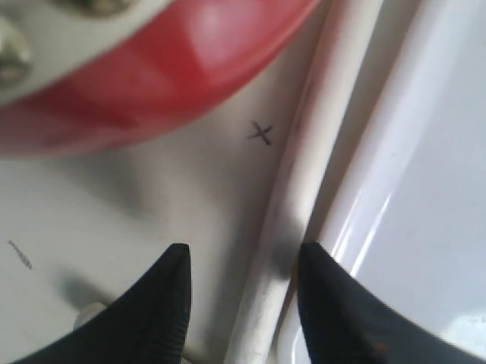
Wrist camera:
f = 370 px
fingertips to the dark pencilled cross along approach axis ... 2.7 centimeters
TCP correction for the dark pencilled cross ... Right 0.6 centimeters, then up 3.9 centimeters
